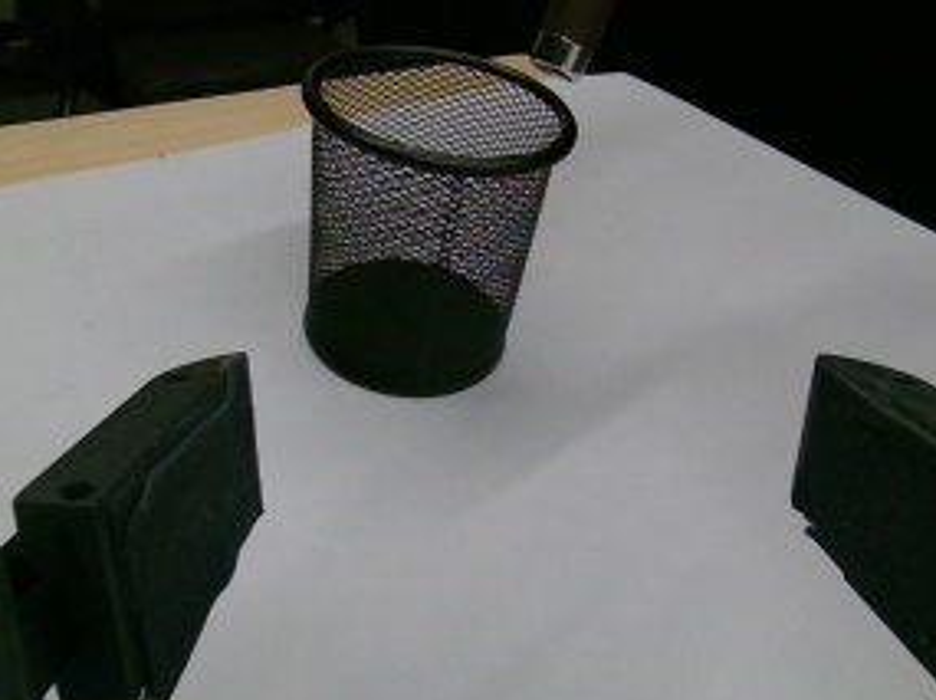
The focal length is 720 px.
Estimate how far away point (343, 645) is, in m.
0.197
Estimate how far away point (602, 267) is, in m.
0.362
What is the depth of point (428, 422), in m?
0.265
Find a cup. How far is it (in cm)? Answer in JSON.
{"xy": [441, 129], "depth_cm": 27.2}
